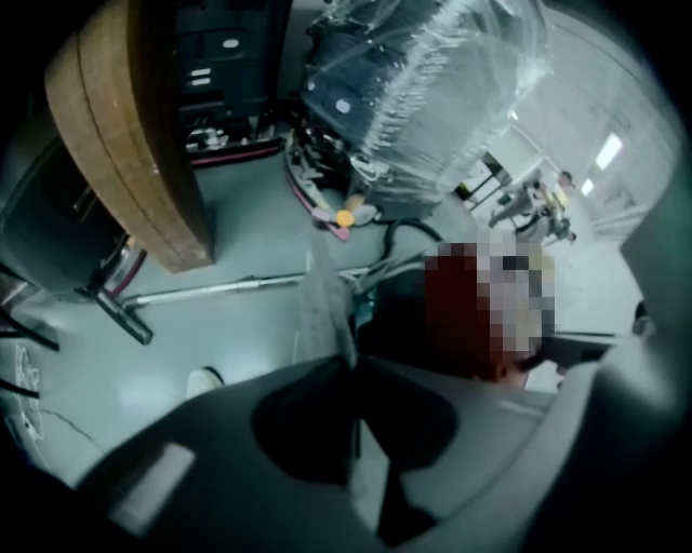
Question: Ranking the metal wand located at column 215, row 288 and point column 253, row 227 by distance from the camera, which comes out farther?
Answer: Point column 253, row 227 is deeper.

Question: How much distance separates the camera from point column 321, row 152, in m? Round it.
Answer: Close to 0.53 metres.

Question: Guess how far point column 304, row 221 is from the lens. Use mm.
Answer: The camera is 591 millimetres from point column 304, row 221.

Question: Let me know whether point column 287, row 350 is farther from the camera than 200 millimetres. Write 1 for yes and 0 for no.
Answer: 1

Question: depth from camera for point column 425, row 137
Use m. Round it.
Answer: About 0.34 metres from the camera.

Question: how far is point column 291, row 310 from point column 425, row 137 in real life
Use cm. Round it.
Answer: That's roughly 63 centimetres.

